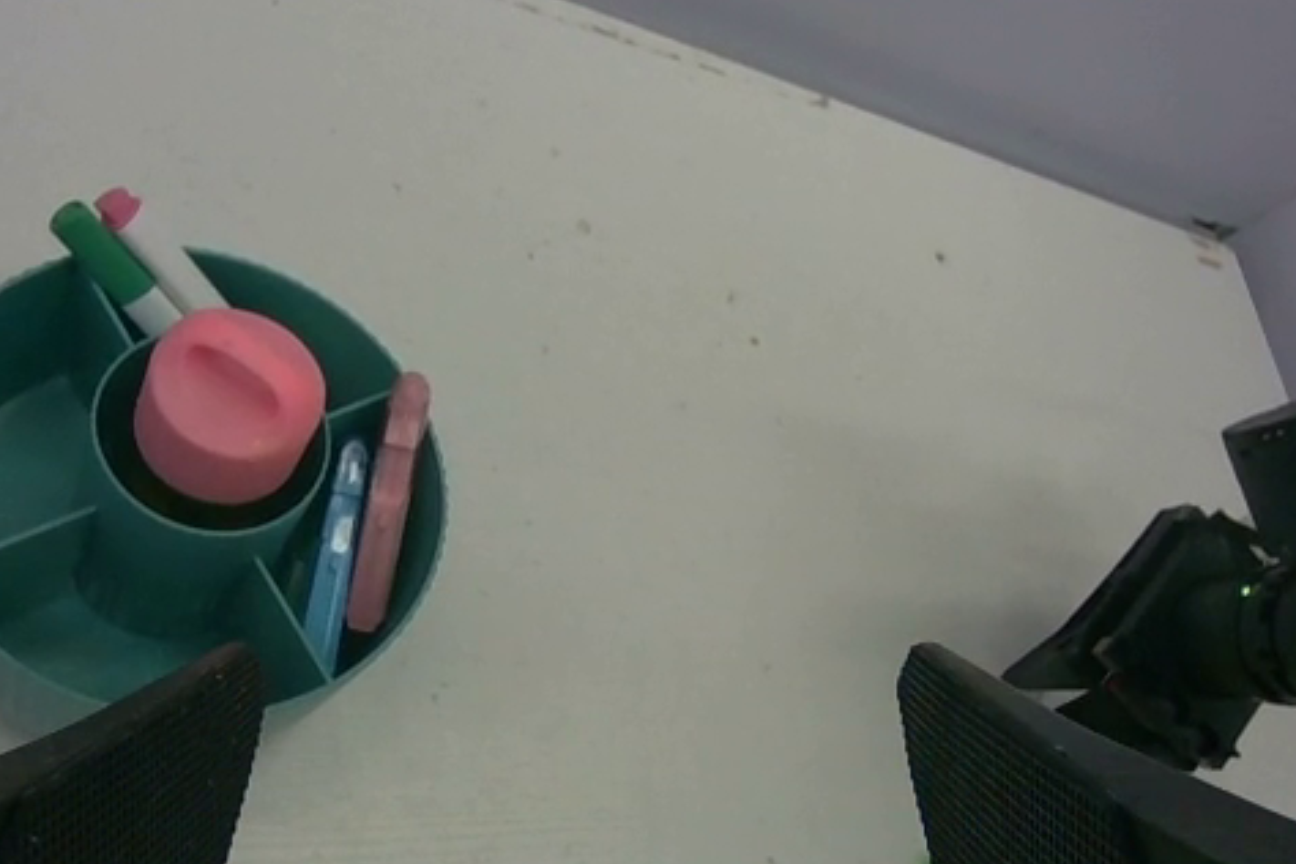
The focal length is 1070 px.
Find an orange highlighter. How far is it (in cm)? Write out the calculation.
Location: (406, 425)
Edges: (361, 629), (415, 372)
Size in pixels = sqrt((415 - 361)^2 + (629 - 372)^2) = 263 px
Real size ≈ 8.2 cm
Depth = focal length * real size / size in pixels = 1070 * 8.2 / 263 = 33.4 cm
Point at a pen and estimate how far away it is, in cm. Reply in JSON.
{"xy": [102, 255], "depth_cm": 30.1}
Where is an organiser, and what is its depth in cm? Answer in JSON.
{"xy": [66, 594], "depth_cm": 33.3}
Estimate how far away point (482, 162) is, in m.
0.528
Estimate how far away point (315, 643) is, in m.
0.322
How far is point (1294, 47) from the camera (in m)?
0.737
